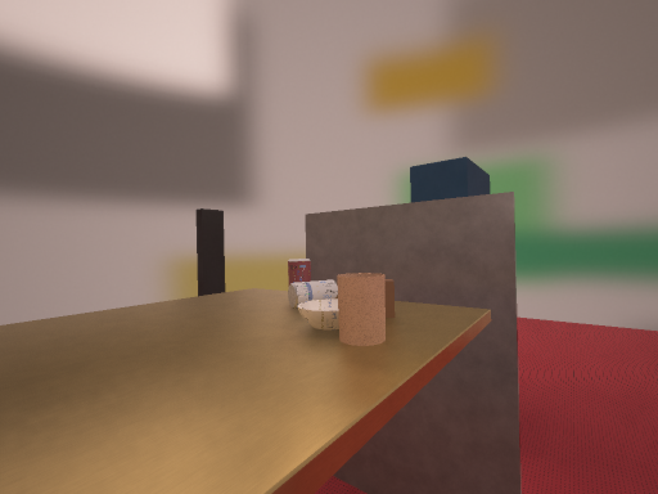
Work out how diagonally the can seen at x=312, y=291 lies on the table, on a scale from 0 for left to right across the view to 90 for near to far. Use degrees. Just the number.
27
